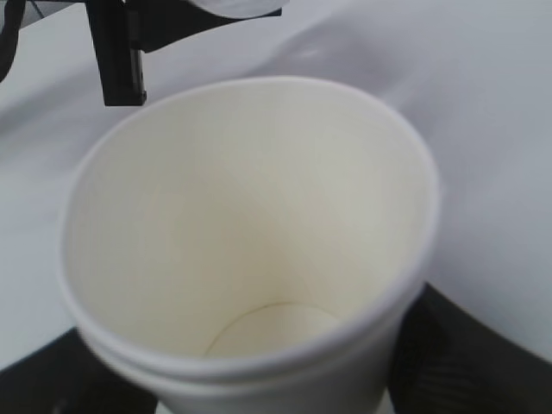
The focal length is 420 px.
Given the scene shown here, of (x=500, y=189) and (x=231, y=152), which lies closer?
(x=231, y=152)

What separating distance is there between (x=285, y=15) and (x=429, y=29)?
0.144m

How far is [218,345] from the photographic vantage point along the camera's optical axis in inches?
5.96

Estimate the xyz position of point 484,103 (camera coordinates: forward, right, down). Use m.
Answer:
(0.236, 0.114, -0.049)

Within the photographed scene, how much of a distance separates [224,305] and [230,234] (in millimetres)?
31

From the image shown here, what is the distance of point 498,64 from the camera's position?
10.14 inches

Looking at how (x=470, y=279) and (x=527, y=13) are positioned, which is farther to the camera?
(x=527, y=13)

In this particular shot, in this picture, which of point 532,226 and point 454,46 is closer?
point 532,226

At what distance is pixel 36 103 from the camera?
0.405 meters

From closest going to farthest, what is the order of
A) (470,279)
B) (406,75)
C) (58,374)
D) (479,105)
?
1. (58,374)
2. (470,279)
3. (479,105)
4. (406,75)

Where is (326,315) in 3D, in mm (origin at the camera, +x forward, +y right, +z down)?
(153, 17, 45)

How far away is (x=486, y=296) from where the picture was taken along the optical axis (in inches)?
6.27

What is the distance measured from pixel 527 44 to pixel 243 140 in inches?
9.22

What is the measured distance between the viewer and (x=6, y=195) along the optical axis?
301 mm

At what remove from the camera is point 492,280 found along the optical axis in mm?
163

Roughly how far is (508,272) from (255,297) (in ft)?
0.318

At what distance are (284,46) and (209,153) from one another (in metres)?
0.262

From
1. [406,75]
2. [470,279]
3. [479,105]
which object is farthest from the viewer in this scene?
[406,75]

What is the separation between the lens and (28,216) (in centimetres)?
27.6

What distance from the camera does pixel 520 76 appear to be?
0.801 ft

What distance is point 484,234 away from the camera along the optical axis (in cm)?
17.8

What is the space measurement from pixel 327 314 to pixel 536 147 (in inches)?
5.28

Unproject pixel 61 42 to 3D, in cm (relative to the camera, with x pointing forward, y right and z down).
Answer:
(51.6, -26.2, -18.0)
